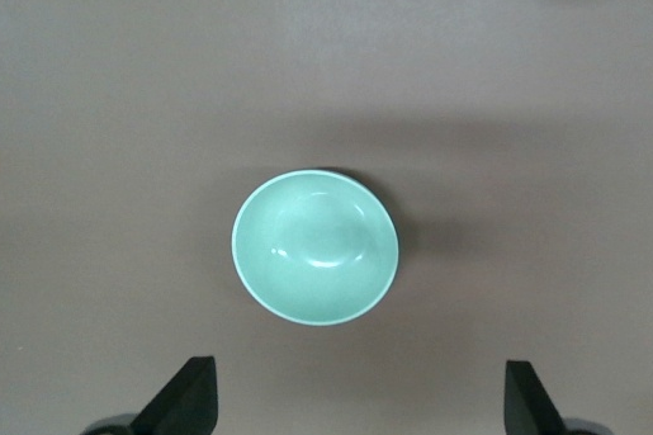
How far forward until the jaws are level with the green bowl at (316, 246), in m? Digits only.
0.282
L/R offset to the green bowl from the tips, in m? Digits only. Positive means right.
-0.060
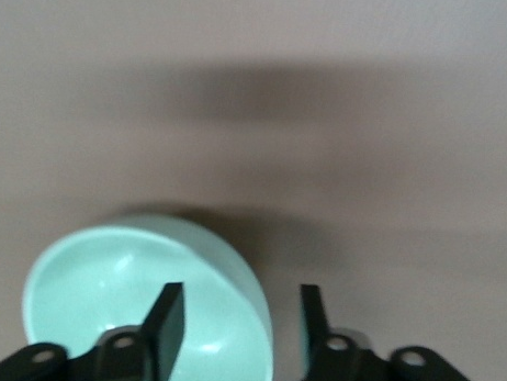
How far forward until the jaws are level with the green bowl at (83, 289), in m? Digits only.
0.086
L/R offset to the green bowl at (83, 289) from the tips, in m? Digits only. Positive means right.
-0.101
